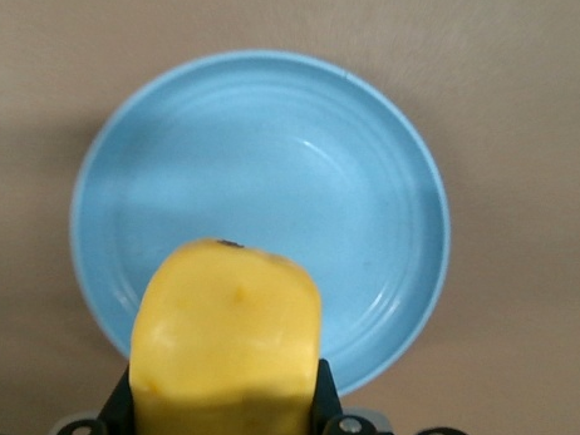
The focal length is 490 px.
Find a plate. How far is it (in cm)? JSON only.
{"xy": [266, 149], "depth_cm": 26.1}
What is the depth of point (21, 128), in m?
0.271
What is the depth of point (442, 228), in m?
0.250
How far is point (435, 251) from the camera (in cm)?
25.5
